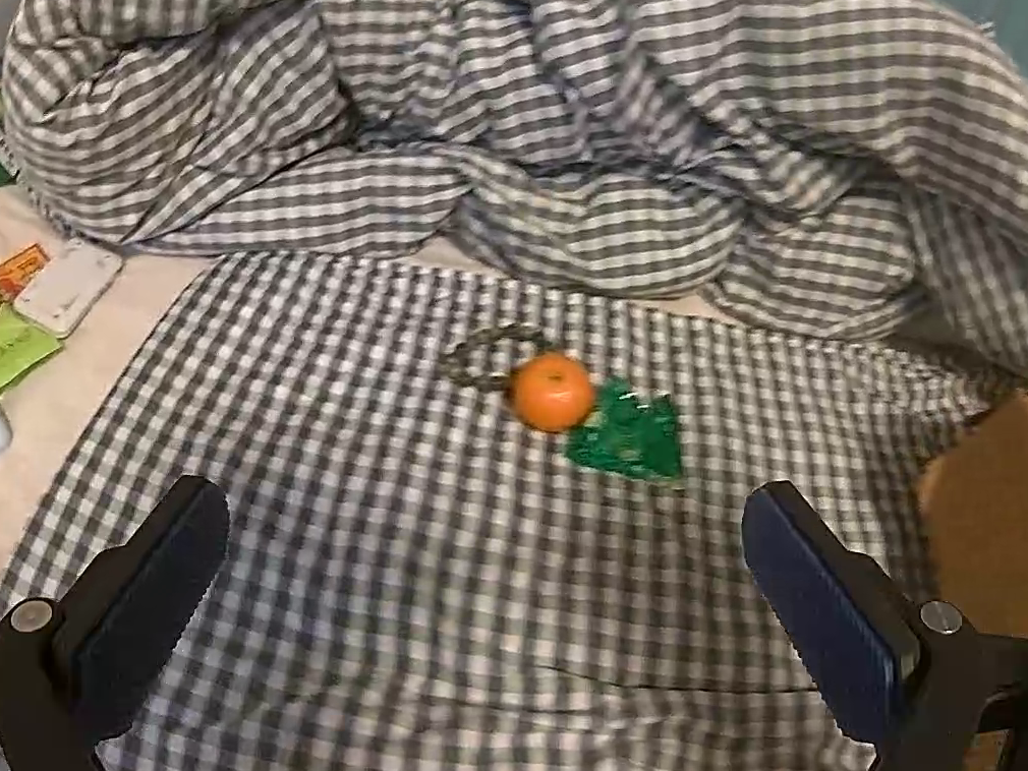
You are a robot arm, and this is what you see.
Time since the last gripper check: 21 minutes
**Question:** Tell me the distance from the camera to the orange at (552,389). Answer in cm. Leave out the unit.
**Answer:** 42.5

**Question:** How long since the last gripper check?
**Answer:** 21 minutes

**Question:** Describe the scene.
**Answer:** A small orange citrus fruit lies on a checkered cloth, between a ring-shaped band and a shiny green piece. Bunched-up checkered bedding lies behind them, with a few small items off to the left and something brown at the right. Two dark gripper fingers reach in from the lower corners.

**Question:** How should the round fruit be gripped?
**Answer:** Close the jaws gently around its sides so it isn't squashed.

**Question:** Looking at the picture, what's the actual width of the orange at (552,389) (cm)? Leave out the unit.
**Answer:** 5.9

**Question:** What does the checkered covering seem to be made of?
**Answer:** Woven fabric

